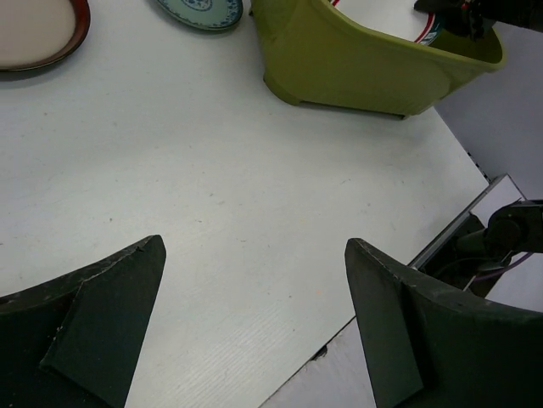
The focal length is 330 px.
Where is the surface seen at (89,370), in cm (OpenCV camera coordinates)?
(-4.8, 4.4, 9.0)

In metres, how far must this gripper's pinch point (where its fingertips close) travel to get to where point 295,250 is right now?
0.282

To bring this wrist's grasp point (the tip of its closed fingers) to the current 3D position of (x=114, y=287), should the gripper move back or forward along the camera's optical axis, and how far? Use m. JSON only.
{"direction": "back", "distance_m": 0.045}

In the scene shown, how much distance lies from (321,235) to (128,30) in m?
0.377

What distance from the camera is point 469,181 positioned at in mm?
648

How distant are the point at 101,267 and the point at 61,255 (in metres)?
0.254

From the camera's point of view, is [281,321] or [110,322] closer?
[110,322]

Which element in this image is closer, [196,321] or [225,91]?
[196,321]

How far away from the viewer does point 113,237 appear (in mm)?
339

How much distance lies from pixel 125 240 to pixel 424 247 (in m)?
0.439

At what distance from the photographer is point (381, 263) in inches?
4.28

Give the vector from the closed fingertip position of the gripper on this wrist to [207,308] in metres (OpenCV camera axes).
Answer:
(-0.056, 0.090, 0.204)

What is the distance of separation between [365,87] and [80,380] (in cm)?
49.8

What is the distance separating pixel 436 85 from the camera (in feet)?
1.681

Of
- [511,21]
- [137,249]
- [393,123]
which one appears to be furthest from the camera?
[393,123]

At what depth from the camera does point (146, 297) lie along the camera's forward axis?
13.1 cm

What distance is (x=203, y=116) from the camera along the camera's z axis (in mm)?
441

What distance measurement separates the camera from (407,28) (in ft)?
1.627

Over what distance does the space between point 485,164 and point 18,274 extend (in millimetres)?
834

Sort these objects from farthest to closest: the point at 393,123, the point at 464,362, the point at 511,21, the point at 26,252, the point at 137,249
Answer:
the point at 393,123
the point at 511,21
the point at 26,252
the point at 137,249
the point at 464,362

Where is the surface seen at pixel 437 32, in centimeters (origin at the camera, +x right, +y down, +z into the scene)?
(25.8, -26.1, 49.4)

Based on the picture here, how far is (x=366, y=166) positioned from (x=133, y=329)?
18.95 inches

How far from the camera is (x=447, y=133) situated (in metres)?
0.680

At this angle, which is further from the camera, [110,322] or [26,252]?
[26,252]

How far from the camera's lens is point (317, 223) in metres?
0.456

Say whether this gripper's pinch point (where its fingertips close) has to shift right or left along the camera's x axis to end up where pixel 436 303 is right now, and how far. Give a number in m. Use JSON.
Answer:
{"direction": "right", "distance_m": 0.044}

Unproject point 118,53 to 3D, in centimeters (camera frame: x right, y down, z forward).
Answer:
(-18.7, -19.5, 42.1)
